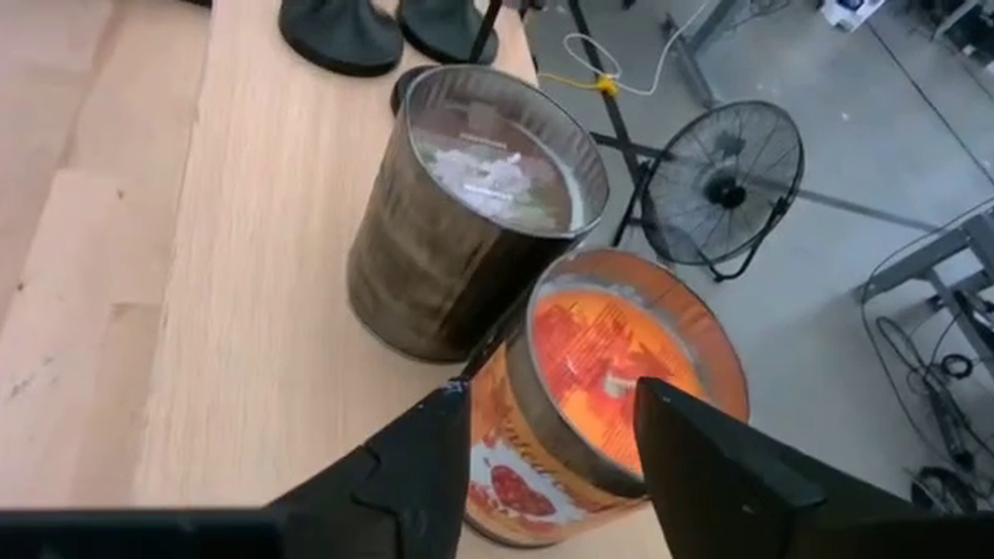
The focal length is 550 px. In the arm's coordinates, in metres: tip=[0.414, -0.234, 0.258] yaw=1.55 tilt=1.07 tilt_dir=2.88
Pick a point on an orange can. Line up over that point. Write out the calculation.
Orange can: at (605, 395)
Where the gripper would land: (404, 535)
Gap right in the picture ≈ 0.036 m
Gap up in the picture ≈ 0.024 m
Picture right, in the arm's axes = (cos(yaw), sin(yaw)) = (cos(1.55), sin(1.55)) = (0.021, 1.000)
Picture up, in the arm's axes = (-sin(yaw), cos(yaw)) = (-1.000, 0.021)
Move = gap right × picture right + gap up × picture up = 0.036 × (0.021, 1.000) + 0.024 × (-1.000, 0.021) = (-0.023, 0.037) m
Goal = tip + move = (0.414, -0.234) + (-0.023, 0.037) = (0.391, -0.197) m
Length of the move = √((-0.023)² + 0.037²) = 0.044 m
Lined up before the move (within 0.02 m)? 0.044 ≥ 0.02, so no
